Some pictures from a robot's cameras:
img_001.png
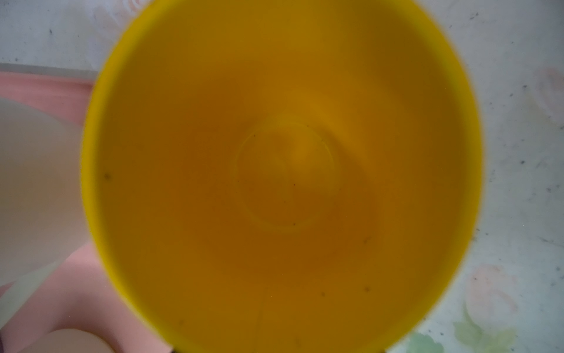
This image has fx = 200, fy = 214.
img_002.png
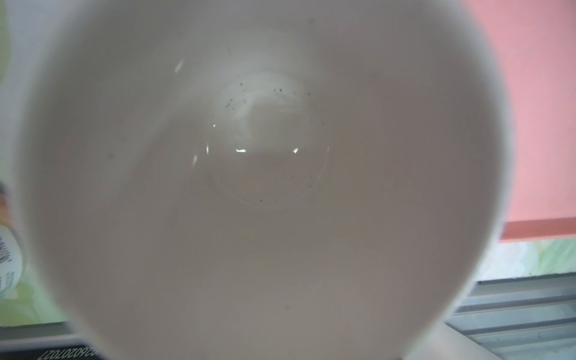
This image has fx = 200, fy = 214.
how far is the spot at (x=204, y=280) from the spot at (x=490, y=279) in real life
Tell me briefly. Around 9.2 inches, point to point.
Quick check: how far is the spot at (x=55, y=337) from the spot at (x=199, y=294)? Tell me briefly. Roughly 7.5 inches in a straight line.
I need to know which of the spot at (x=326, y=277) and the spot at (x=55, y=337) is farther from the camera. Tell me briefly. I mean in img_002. That would be the spot at (x=55, y=337).
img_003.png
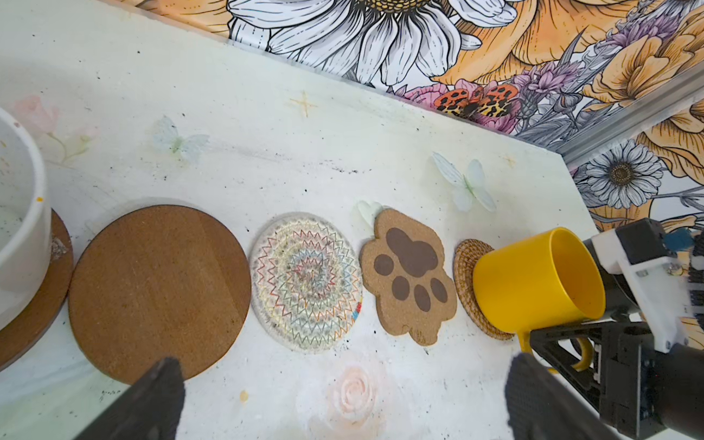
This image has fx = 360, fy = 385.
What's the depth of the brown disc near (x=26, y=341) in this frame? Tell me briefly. Depth: 7.9 inches.
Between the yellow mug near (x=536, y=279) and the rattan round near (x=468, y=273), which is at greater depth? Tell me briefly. That would be the rattan round.
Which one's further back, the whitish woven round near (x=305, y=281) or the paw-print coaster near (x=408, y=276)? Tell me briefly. The paw-print coaster is the farther one.
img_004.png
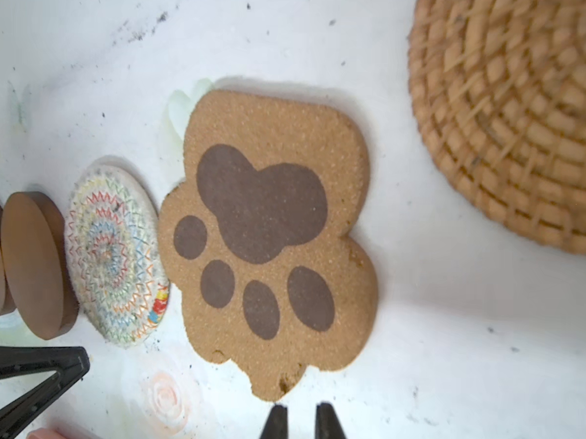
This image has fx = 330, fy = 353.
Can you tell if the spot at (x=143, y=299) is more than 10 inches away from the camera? nope
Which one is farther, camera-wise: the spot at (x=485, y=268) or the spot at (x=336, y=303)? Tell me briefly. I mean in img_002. That would be the spot at (x=485, y=268).
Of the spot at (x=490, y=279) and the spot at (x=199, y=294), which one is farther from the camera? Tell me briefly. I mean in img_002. The spot at (x=490, y=279) is the farther one.
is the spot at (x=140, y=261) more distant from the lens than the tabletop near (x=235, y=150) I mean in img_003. nope
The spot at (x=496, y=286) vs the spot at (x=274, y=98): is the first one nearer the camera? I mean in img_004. yep
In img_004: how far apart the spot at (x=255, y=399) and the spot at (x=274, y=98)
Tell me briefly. Approximately 5.1 inches.
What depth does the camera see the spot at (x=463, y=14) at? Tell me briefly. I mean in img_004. I'd estimate 3.7 inches.
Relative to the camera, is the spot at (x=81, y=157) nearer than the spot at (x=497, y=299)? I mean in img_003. yep
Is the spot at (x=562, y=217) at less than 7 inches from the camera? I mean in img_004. yep
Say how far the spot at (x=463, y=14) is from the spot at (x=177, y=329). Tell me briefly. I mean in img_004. Estimated: 7.2 inches.
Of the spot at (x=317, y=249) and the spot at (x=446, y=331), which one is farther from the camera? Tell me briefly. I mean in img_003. Looks like the spot at (x=446, y=331).
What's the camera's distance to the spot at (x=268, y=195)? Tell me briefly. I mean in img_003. I'd estimate 12.9 inches.
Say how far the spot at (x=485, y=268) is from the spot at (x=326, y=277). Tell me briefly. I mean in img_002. About 7.0 inches.
